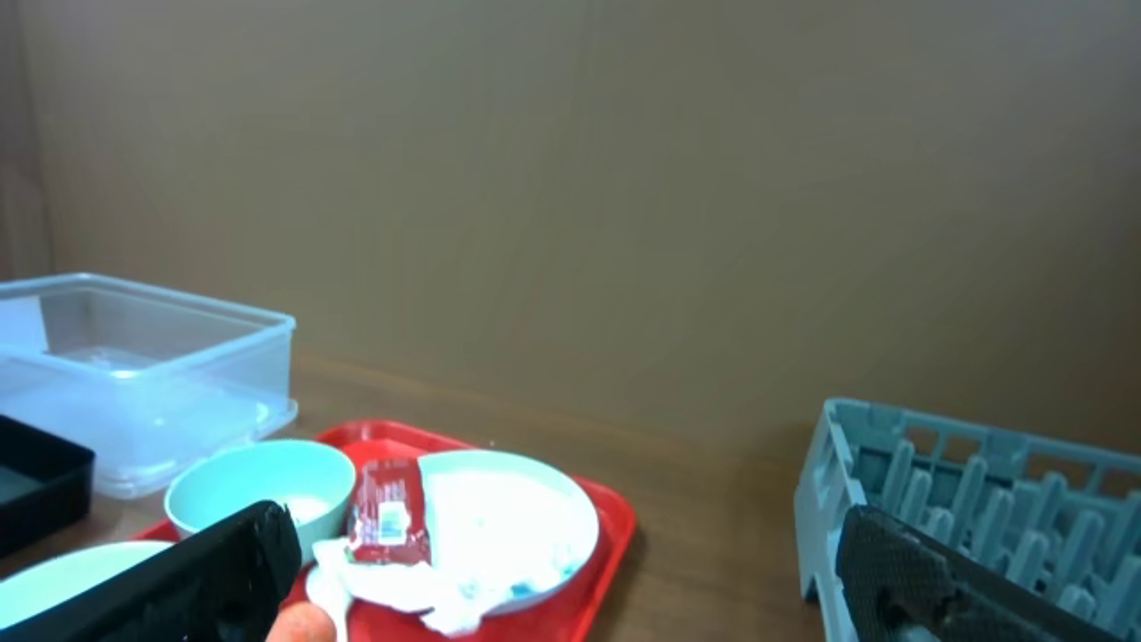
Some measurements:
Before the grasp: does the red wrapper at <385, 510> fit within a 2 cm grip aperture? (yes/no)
no
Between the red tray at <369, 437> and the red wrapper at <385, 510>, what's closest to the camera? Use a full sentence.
Comparing the red tray at <369, 437> with the red wrapper at <385, 510>, the nearer to the camera is the red wrapper.
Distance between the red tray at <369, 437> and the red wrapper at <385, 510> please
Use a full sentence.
The actual distance between the red tray at <369, 437> and the red wrapper at <385, 510> is close to 7.2 in.
